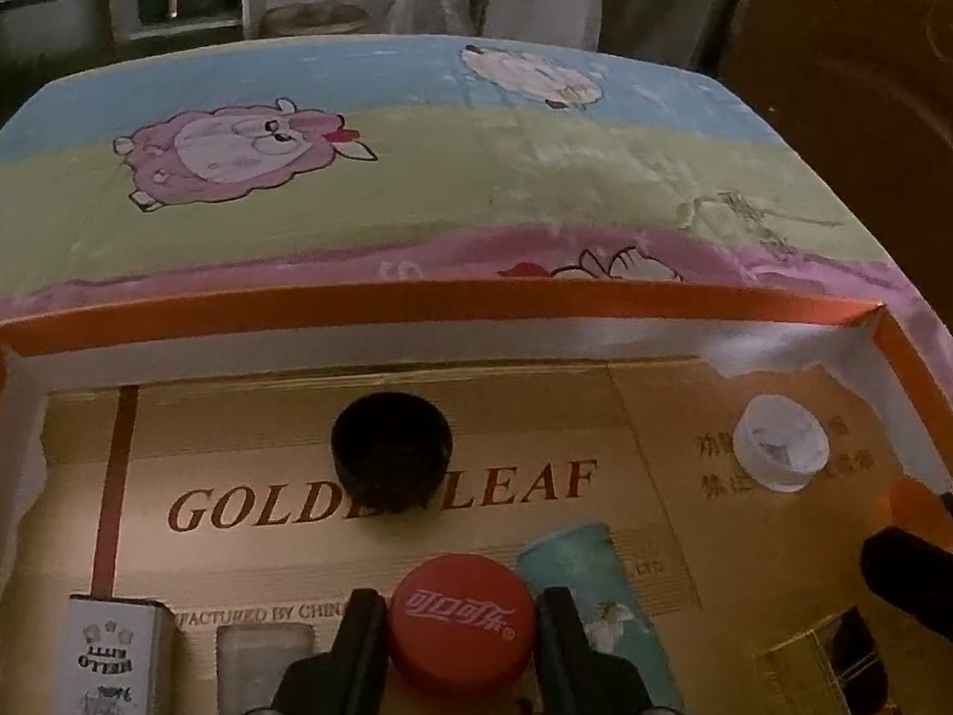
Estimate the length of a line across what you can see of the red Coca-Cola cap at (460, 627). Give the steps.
Actual span ≈ 2.9 cm
Opposite edges: (460, 554), (460, 698)
Apparent span = 698 - 554 = 144 px
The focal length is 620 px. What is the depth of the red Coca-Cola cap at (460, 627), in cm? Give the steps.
Distance = focal length · actual span / apparent span = 620 · 2.9 / 144 = 12.5 cm
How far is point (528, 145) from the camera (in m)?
0.278
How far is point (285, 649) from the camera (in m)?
0.108
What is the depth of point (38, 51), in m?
1.124
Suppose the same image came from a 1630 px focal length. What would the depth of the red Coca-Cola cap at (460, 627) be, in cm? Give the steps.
Distance = focal length · actual span / apparent span = 1630 · 2.9 / 144 = 32.8 cm
